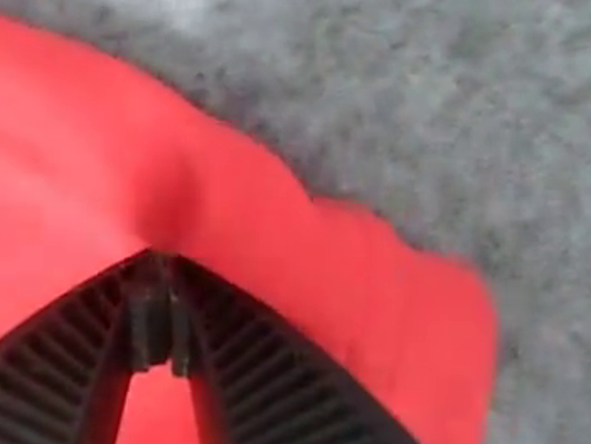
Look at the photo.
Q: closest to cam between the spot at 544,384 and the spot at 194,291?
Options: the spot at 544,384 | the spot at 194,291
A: the spot at 194,291
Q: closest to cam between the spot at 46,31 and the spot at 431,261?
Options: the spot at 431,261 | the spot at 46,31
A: the spot at 46,31
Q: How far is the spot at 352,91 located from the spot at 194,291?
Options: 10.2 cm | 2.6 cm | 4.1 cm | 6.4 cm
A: 4.1 cm
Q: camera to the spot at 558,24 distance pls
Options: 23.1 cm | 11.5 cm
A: 11.5 cm
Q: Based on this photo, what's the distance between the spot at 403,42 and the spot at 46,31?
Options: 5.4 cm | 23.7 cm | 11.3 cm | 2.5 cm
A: 5.4 cm
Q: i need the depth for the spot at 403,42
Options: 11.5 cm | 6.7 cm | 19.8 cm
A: 11.5 cm
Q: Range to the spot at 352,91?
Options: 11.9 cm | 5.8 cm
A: 11.9 cm
